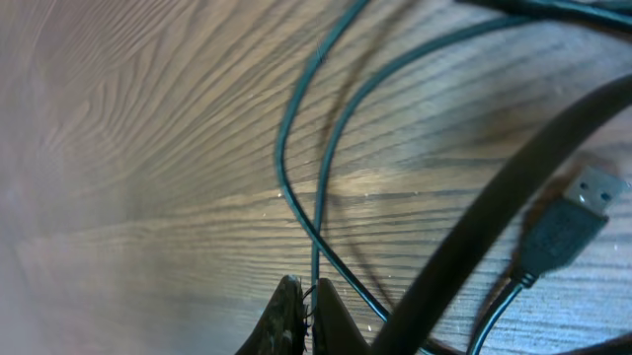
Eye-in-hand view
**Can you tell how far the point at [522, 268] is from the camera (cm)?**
12.1 cm.

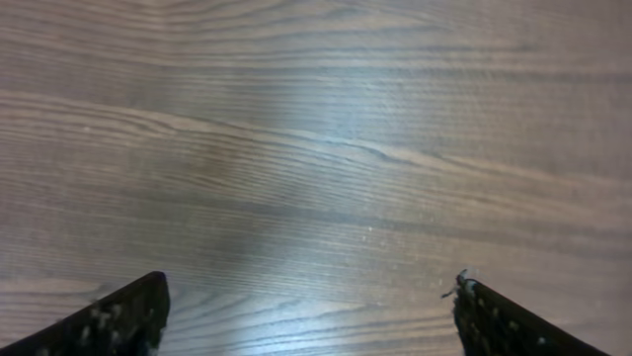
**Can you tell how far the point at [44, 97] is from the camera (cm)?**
26.9 cm.

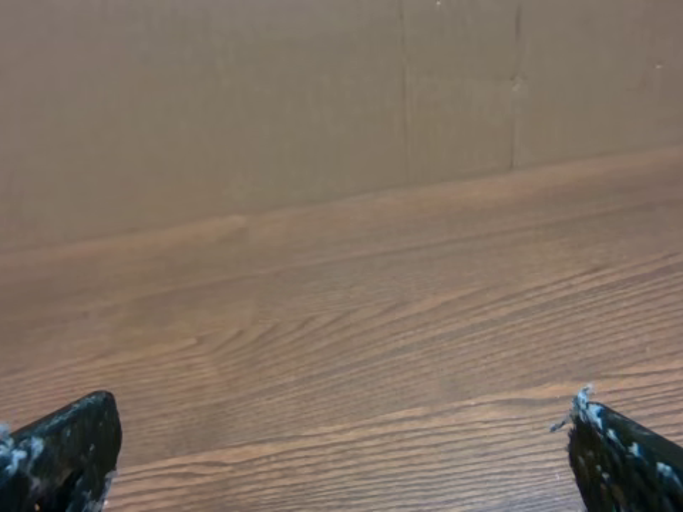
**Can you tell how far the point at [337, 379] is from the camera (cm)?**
33.4 cm.

